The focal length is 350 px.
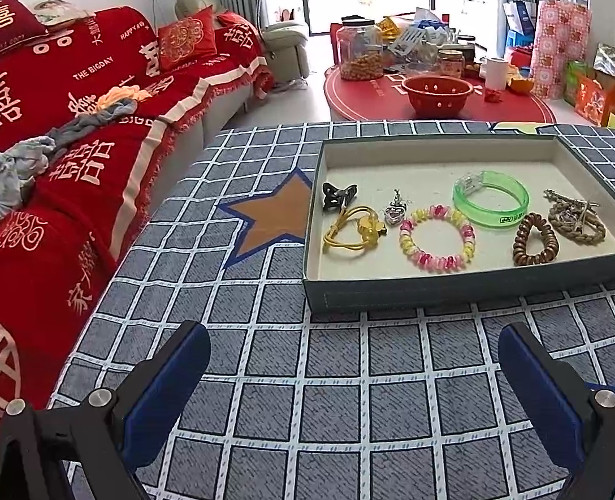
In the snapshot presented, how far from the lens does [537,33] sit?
1.748 meters

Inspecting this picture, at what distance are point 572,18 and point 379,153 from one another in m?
2.530

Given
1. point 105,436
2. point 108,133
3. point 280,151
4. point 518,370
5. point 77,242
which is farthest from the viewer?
point 108,133

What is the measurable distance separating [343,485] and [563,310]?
19.1 centimetres

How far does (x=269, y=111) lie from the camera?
2.189 m

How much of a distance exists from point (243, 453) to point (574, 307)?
244 mm

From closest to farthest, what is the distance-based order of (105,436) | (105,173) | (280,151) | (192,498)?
(105,436)
(192,498)
(280,151)
(105,173)

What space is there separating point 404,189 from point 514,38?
3.131m

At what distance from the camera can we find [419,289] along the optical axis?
21.6 centimetres

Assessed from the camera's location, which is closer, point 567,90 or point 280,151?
point 280,151

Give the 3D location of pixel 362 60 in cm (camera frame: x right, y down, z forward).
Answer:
(16.9, -63.2, 103.3)

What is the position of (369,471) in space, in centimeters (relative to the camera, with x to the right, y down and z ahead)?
(2.9, 11.8, 15.7)

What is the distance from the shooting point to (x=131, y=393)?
7.4 centimetres

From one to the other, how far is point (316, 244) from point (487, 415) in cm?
17.7

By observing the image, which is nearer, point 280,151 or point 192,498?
point 192,498

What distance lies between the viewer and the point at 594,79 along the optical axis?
157.3 cm

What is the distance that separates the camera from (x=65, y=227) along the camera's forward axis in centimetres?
69.2

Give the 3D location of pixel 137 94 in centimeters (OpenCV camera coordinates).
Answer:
(-72.9, -61.7, 122.3)

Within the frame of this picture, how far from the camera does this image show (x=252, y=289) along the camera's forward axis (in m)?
0.270

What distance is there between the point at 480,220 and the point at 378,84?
90.7 centimetres

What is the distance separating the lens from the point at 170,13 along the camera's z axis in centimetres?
238.8

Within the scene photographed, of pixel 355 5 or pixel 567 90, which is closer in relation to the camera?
pixel 567 90

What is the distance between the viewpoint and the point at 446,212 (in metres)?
0.290
